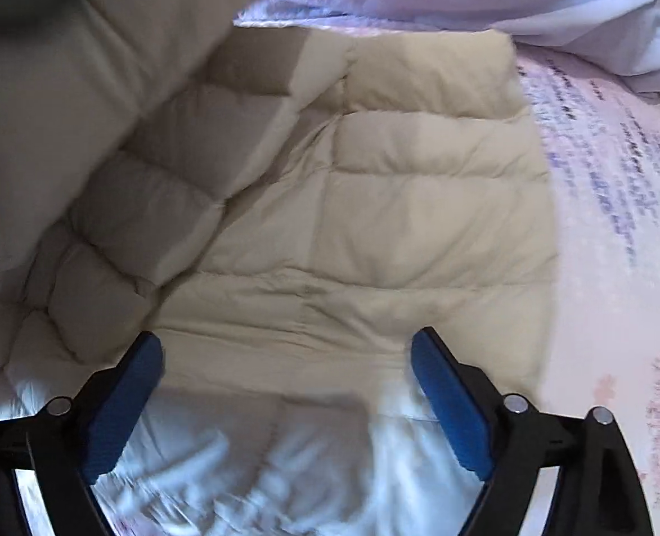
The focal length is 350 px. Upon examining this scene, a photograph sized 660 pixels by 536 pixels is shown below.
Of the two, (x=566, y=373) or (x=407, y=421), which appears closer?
(x=407, y=421)

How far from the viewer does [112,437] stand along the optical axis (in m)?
0.067

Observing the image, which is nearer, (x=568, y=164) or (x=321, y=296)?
(x=321, y=296)

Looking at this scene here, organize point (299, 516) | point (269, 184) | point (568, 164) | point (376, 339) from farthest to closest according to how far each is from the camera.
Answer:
point (568, 164)
point (269, 184)
point (376, 339)
point (299, 516)

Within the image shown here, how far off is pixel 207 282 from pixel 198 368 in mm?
37

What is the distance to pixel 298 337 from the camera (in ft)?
0.449

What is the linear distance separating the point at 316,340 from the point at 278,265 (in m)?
0.036

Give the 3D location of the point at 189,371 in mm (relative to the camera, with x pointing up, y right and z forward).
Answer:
(-42, -55, 126)

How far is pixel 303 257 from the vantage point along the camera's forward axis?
5.88 inches

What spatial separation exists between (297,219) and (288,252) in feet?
0.059

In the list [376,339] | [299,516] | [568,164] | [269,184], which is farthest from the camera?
[568,164]

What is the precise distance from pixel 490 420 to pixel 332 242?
103mm

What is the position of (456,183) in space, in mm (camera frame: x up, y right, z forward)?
(42, 66, 168)

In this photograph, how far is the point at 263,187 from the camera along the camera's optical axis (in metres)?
0.165

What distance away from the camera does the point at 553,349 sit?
0.158m

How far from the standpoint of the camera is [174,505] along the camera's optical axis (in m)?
0.101

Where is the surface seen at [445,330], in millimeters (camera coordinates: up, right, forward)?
(-26, 48, 136)

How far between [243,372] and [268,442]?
0.029 meters

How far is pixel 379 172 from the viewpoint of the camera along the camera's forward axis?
6.83 inches

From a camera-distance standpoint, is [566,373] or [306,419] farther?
[566,373]

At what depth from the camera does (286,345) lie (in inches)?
5.32

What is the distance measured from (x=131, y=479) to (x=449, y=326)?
14.4 centimetres

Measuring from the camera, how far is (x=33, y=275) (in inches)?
5.16
